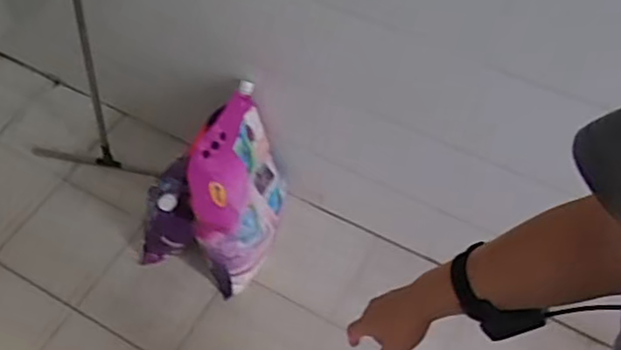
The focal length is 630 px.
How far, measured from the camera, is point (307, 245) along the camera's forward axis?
1.843m

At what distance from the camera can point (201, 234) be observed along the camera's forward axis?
156.0 centimetres

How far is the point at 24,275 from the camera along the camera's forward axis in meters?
1.783

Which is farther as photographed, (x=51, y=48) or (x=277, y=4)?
(x=51, y=48)

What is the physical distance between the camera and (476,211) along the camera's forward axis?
5.083 ft

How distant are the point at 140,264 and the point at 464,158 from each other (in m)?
0.947

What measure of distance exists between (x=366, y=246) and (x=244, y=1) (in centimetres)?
80.2

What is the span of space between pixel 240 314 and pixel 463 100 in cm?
83.9

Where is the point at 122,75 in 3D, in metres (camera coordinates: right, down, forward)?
(-0.520, -0.275, 1.757)

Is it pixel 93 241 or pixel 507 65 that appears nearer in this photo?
pixel 507 65

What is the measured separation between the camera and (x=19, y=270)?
1790mm

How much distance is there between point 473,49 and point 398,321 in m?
0.645

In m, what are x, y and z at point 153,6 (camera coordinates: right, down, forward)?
(-0.374, -0.401, 1.509)

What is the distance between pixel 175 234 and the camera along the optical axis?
5.684 ft

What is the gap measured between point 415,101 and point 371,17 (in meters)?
0.205

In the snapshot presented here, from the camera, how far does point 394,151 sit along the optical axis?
151.9cm

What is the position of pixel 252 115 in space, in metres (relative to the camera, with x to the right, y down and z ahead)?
(-0.152, -0.154, 1.655)

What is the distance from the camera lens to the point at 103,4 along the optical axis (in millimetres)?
1522

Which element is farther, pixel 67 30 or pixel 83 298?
pixel 67 30

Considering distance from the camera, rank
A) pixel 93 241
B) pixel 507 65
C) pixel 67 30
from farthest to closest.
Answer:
pixel 67 30 → pixel 93 241 → pixel 507 65

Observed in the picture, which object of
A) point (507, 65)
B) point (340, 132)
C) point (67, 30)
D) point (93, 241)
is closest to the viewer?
point (507, 65)

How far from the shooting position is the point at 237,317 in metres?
1.704

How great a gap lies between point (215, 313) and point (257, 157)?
43.8 centimetres
